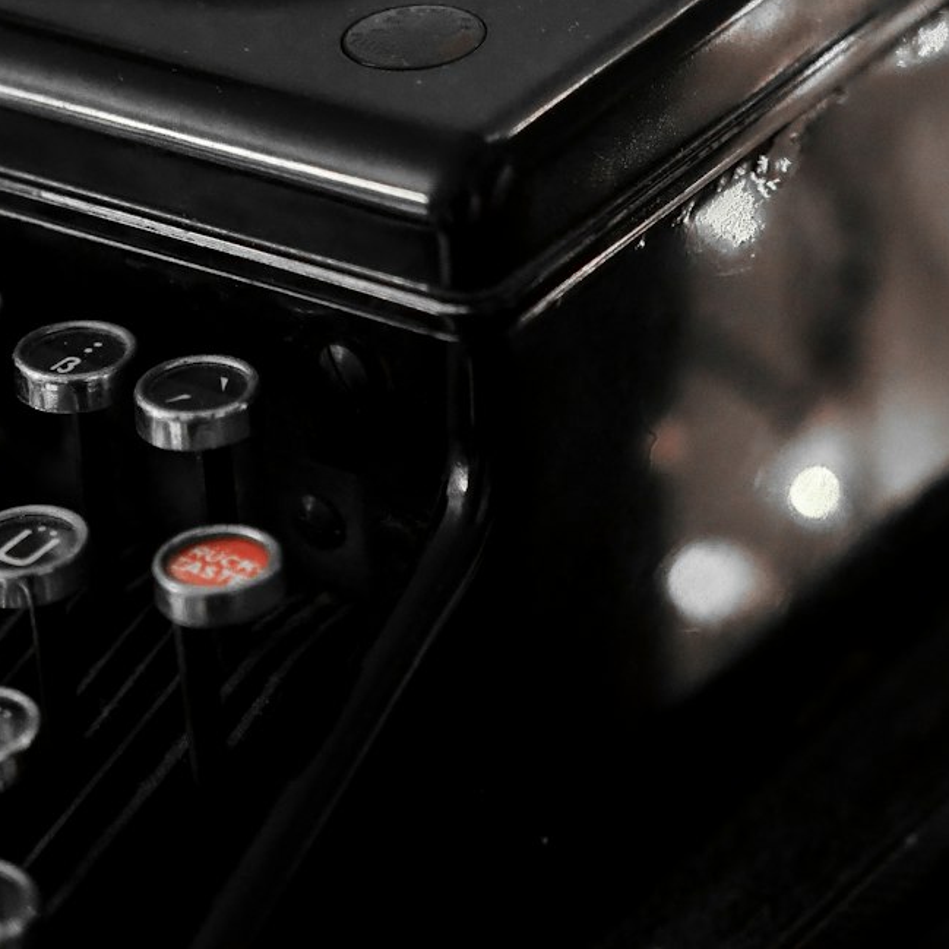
- Distance (the key with letter ü seen at (x=34, y=587), the typewriter key seen at (x=208, y=607)): 2.3 cm.
- the typewriter key seen at (x=208, y=607) depth value: 40.1 cm.
- viewer distance to the key with letter ü seen at (x=34, y=587): 41.3 cm.
